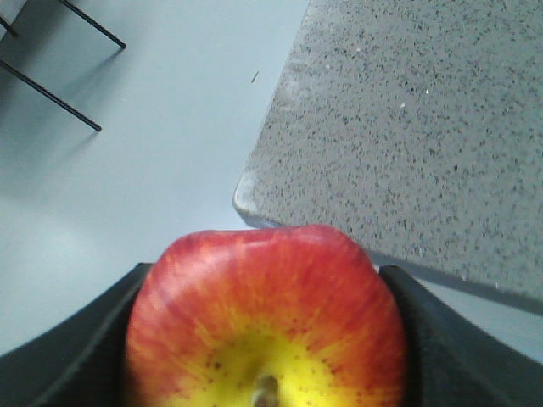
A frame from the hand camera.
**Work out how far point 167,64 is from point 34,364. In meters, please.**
1.56

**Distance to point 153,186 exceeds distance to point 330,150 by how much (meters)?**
1.02

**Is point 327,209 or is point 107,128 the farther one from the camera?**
point 107,128

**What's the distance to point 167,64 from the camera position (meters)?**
1.51

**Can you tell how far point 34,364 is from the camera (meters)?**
0.07

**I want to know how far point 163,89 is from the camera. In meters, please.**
1.47

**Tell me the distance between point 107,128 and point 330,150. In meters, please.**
1.30

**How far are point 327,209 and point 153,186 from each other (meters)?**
1.12

